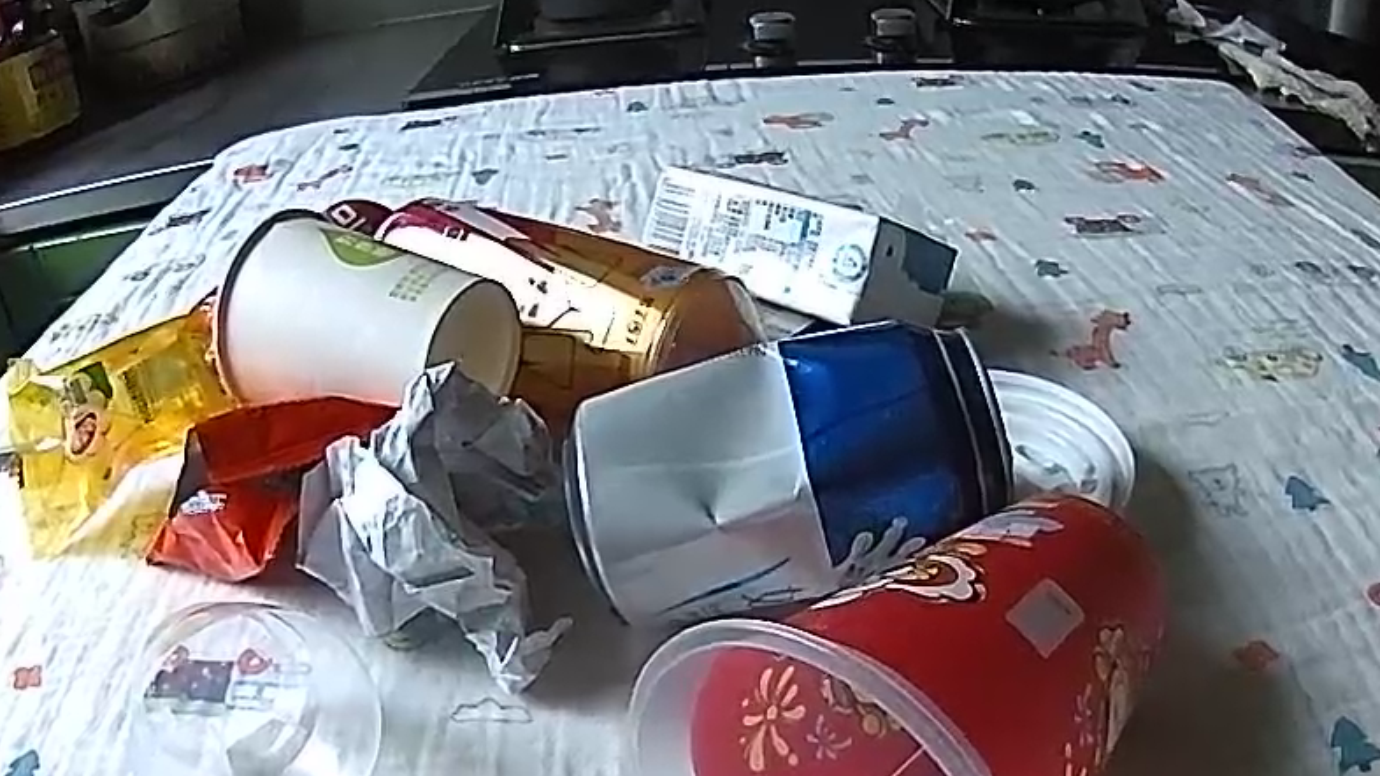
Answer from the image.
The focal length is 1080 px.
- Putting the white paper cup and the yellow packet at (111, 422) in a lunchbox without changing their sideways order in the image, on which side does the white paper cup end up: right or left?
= right
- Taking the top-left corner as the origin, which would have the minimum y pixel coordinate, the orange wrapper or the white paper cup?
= the white paper cup
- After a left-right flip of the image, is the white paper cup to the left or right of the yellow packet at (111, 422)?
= left
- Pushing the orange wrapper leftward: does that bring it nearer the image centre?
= no
